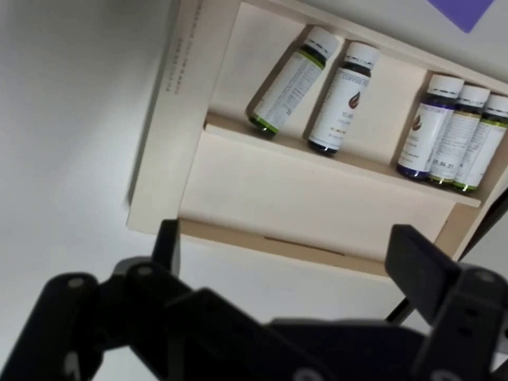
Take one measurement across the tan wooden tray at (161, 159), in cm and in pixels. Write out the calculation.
Real size ≈ 19.0 cm
Opposite edges: (313, 261), (367, 28)
Size in the image = √((367 - 313)² + (261 - 28)²) = 239 px
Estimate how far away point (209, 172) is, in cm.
30.9
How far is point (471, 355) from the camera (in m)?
0.08
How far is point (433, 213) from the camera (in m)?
0.35
